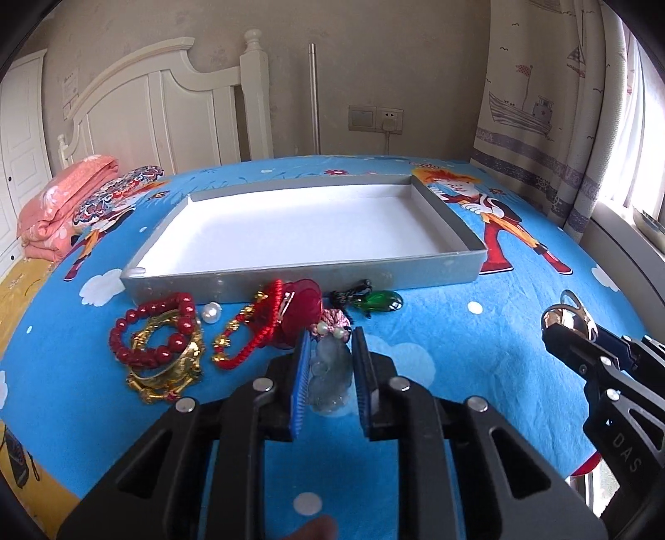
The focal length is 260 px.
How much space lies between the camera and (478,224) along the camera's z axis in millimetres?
271

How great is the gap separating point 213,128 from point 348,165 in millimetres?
625

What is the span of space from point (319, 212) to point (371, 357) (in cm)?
21.5

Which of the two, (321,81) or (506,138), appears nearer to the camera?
(506,138)

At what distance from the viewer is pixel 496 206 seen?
1.039 ft

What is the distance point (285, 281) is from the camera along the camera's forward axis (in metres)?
0.167

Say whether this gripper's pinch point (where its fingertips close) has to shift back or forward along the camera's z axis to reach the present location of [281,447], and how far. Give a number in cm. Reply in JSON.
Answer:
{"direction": "back", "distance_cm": 2.8}

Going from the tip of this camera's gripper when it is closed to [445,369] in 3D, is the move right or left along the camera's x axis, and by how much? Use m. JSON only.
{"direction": "right", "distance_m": 0.067}

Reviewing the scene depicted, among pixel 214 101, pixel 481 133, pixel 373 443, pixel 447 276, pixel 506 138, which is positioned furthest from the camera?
pixel 214 101

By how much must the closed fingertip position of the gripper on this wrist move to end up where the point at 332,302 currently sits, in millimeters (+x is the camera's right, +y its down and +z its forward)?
(1, -15, 40)

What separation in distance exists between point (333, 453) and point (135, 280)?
0.585 ft

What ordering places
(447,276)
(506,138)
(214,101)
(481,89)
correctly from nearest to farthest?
(447,276) < (506,138) < (481,89) < (214,101)

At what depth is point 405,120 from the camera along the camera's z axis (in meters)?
0.699

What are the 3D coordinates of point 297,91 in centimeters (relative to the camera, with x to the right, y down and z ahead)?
(-11.2, -59.5, 68.1)

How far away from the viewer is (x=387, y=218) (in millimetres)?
267

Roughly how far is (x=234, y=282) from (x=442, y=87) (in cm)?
85.2

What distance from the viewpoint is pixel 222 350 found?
0.146m

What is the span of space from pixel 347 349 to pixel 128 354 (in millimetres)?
137

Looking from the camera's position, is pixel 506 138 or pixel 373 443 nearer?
pixel 373 443

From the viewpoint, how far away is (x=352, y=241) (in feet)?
0.765

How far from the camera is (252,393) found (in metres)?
0.068

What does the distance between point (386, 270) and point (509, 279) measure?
0.419 feet

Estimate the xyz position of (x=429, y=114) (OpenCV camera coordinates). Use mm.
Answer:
(318, -514, 671)

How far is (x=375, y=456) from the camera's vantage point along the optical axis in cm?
9.8

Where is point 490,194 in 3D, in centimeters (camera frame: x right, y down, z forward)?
(26.9, -13.4, 36.0)

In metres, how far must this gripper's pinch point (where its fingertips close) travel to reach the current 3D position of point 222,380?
0.069
